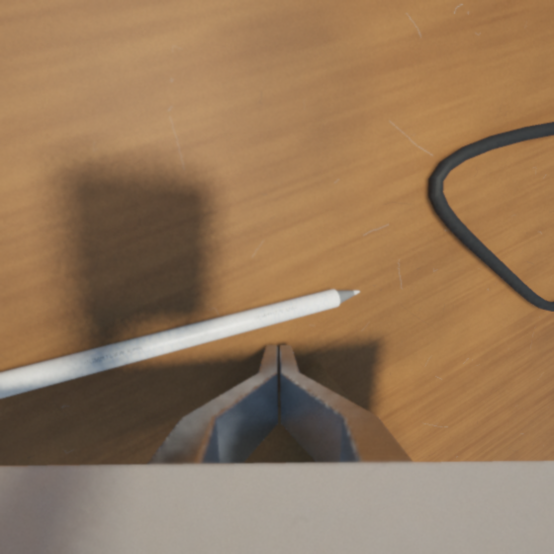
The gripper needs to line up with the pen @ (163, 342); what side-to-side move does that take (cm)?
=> Looks like 3.7 cm to the left.
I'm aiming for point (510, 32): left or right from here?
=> I'm going with right.
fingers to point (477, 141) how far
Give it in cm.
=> My estimate: 11.9 cm.
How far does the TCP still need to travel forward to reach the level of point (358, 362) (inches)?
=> About 0.8 in.
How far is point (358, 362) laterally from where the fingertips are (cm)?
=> 3.7 cm to the right, roughly.
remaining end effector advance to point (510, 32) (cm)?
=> 2.7 cm more.
